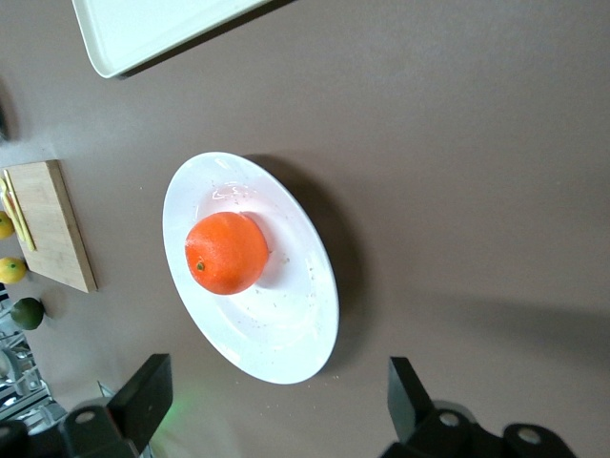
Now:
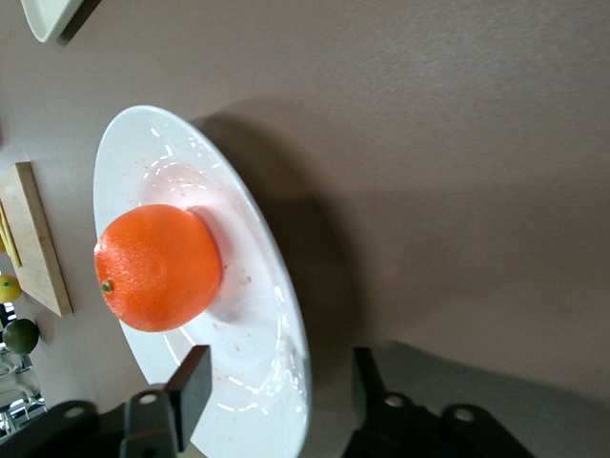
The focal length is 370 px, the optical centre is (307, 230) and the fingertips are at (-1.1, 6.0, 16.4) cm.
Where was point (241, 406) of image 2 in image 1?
[276, 344]
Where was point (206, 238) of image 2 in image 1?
[258, 233]
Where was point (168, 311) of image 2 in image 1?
[241, 281]
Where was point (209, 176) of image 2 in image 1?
[261, 193]
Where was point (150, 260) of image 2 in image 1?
[232, 250]
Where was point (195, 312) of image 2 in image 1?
[253, 281]
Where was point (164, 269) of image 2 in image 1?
[240, 255]
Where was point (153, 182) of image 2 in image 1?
[214, 195]
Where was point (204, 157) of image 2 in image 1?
[262, 183]
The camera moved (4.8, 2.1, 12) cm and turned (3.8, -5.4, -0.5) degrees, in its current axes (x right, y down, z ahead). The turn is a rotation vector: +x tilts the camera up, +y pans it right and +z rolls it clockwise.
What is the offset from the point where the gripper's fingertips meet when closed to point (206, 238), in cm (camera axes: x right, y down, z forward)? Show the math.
Same point in image 1: (258, 233)
Lens distortion: small
With the camera's turn undone = (258, 233) rotated by (-3.8, 5.4, 0.5) degrees = (293, 257)
Disparity in x = 293 - 206 = 87 px
Pixels from centre = 293 - 307 = -14 px
Depth = (focal length * move right - pixels from centre * move ahead) / disparity = (370 * 4.8 - (-14) * 12) / 87 = (1776 - (-168)) / 87 = 1944 / 87 = 22.3 cm
Right of the camera = (x - centre x) * depth / focal length = (206 - 307) * 22.3 / 370 = -6.1 cm
Down from the camera = (y - centre y) * depth / focal length = (238 - 230) * 22.3 / 370 = 0.5 cm
From the fingertips = (right, down, depth) - fingertips = (-6.1, 0.5, 22.3) - (-1.1, 6.0, 16.4) = (-5.0, -5.5, 5.9) cm
Between the fingers? no
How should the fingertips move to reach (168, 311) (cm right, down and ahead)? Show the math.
Same point in image 1: (241, 281)
Lens distortion: small
With the camera's turn undone = (241, 281) rotated by (-3.8, 5.4, 0.5) degrees = (275, 305)
Disparity in x = 275 - 168 = 107 px
Pixels from centre = 275 - 307 = -32 px
Depth = (focal length * move right - pixels from centre * move ahead) / disparity = (370 * 4.8 - (-32) * 12) / 107 = (1776 - (-384)) / 107 = 2160 / 107 = 20.2 cm
Right of the camera = (x - centre x) * depth / focal length = (168 - 307) * 20.2 / 370 = -7.6 cm
Down from the camera = (y - centre y) * depth / focal length = (311 - 230) * 20.2 / 370 = 4.4 cm
From the fingertips = (right, down, depth) - fingertips = (-7.6, 4.4, 20.2) - (-1.1, 6.0, 16.4) = (-6.5, -1.6, 3.8) cm
Between the fingers? no
